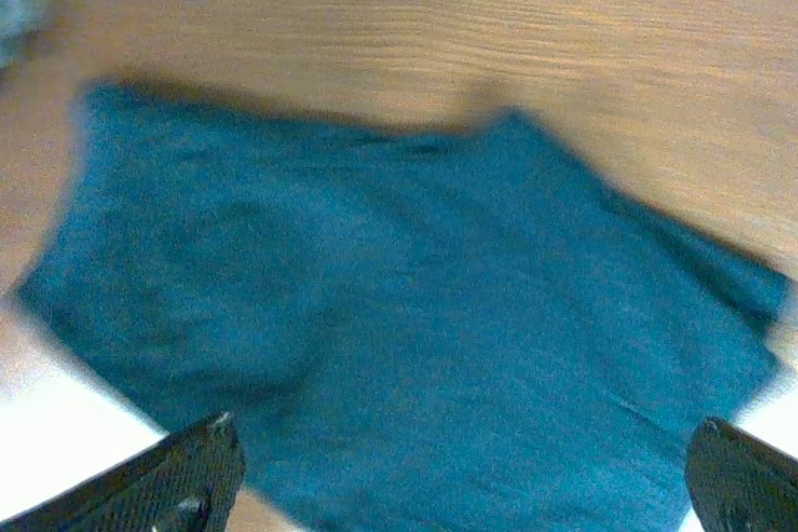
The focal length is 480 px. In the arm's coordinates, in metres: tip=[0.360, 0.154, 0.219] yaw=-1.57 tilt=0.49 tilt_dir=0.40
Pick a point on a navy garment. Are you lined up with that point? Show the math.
Navy garment: pixel (470, 337)
Spot straight below the gripper: (535, 322)
Error right in the picture ~ -0.045 m
Error up in the picture ~ -0.011 m
Picture right, in the arm's axes = (cos(yaw), sin(yaw)) = (cos(-1.57), sin(-1.57)) = (0.001, -1.000)
Picture up, in the arm's axes = (-sin(yaw), cos(yaw)) = (1.000, 0.001)
Move = error right * picture right + error up * picture up = -0.045 * (0.001, -1.000) + (-0.011) * (1.000, 0.001) = (-0.011, 0.045) m
Target = tip + move = (0.360, 0.154) + (-0.011, 0.045) = (0.349, 0.199) m
Length of the move = sqrt((-0.011)**2 + 0.045**2) = 0.046 m
Lined up (within 0.02 m)? 0.046 >= 0.02, so no
